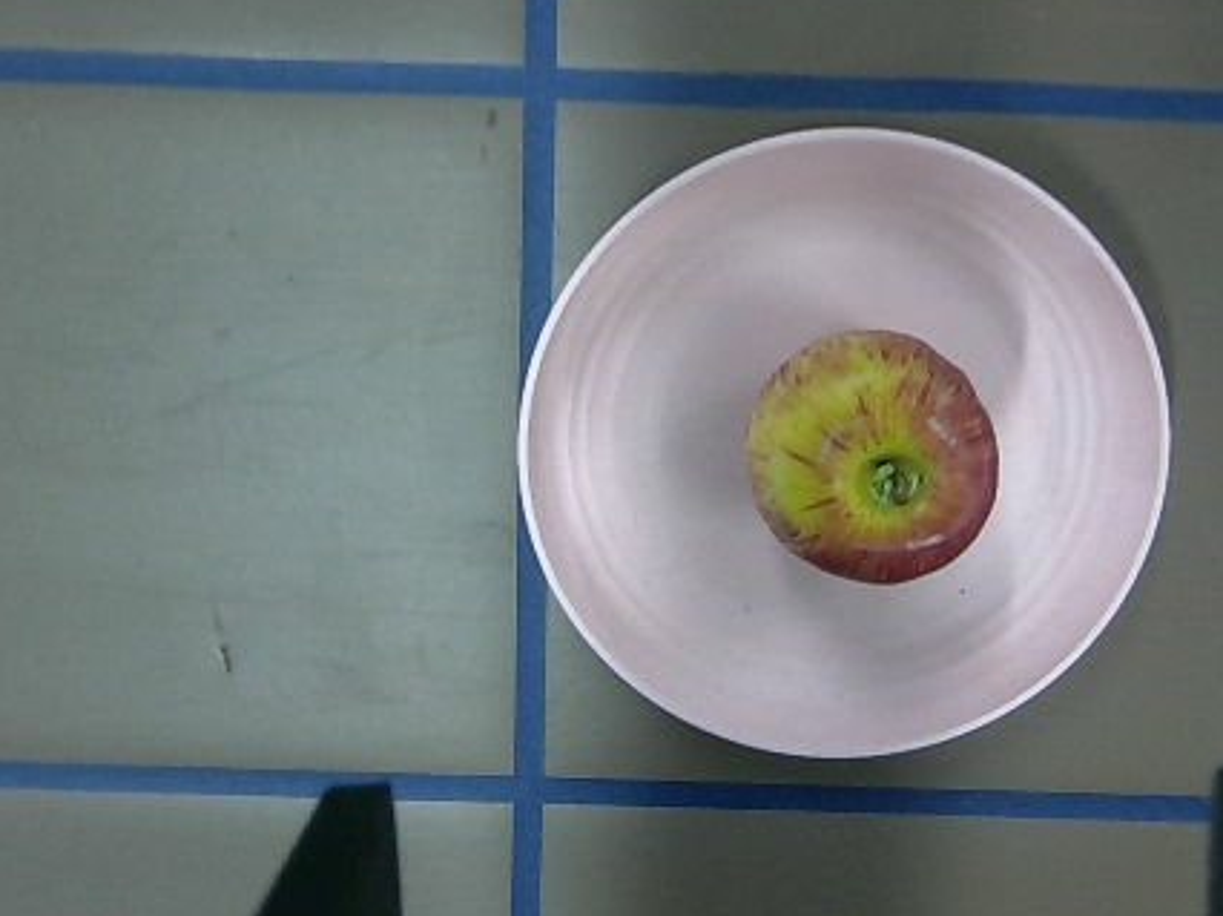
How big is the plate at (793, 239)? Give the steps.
True span ≈ 19.9 cm
Edges: (616, 671), (1071, 216)
Apparent span = √((1071 − 616)² + (671 − 216)²) = 643 px
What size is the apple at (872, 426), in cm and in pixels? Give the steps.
True span ≈ 6.9 cm
Edges: (872, 331), (872, 581)
Apparent span = 581 − 331 = 250 px
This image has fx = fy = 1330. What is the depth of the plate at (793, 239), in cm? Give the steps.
Depth = focal length × true span / apparent span = 1330 × 19.9 / 643 = 41.2 cm
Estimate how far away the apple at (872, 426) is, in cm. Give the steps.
Depth = focal length × true span / apparent span = 1330 × 6.9 / 250 = 36.7 cm
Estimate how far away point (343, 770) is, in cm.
45.7
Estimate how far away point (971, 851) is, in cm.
46.3
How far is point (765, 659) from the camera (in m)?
0.439
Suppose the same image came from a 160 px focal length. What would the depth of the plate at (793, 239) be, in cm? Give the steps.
Depth = focal length × true span / apparent span = 160 × 19.9 / 643 = 5.0 cm
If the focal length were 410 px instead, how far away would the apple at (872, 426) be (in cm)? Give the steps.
Depth = focal length × true span / apparent span = 410 × 6.9 / 250 = 11.3 cm
